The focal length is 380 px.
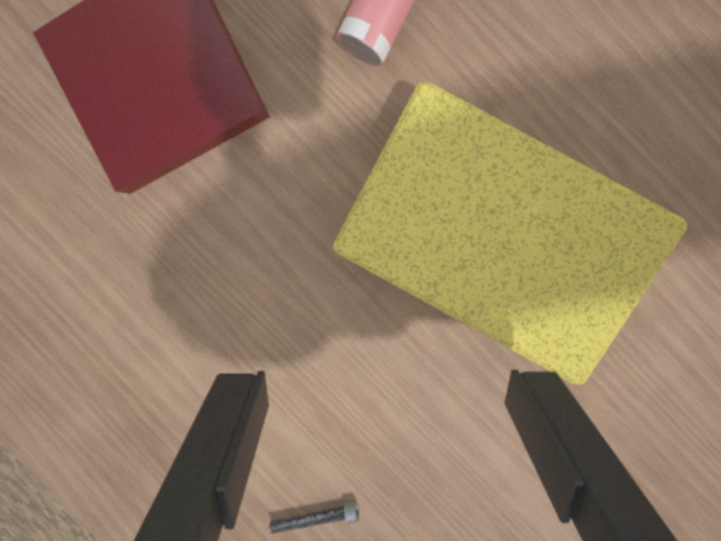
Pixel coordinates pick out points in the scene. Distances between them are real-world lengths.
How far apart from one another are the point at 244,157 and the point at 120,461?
0.548 feet

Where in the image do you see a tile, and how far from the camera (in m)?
(151, 76), 0.167 m

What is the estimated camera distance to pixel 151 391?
0.636 feet

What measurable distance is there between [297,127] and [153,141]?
2.47 inches

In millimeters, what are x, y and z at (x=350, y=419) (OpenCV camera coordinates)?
(-4, 72, 184)

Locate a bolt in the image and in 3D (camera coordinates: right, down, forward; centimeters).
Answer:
(317, 518), at (-2.0, 11.8, 18.3)

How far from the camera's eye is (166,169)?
176mm

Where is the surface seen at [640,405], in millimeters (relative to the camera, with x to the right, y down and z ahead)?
(125, 60, 168)

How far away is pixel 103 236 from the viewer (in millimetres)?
188

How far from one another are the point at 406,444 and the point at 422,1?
0.20 metres

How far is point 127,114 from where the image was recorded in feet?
0.56

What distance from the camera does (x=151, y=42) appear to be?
0.544ft

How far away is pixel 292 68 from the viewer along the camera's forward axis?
0.557 feet

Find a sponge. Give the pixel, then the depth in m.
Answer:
(506, 233), 0.139 m

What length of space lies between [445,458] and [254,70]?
0.650 feet

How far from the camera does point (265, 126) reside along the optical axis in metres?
0.17

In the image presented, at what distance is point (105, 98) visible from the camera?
170 mm

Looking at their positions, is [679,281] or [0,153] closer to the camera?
[679,281]

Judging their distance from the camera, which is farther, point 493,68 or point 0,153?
point 0,153

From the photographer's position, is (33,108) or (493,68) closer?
(493,68)
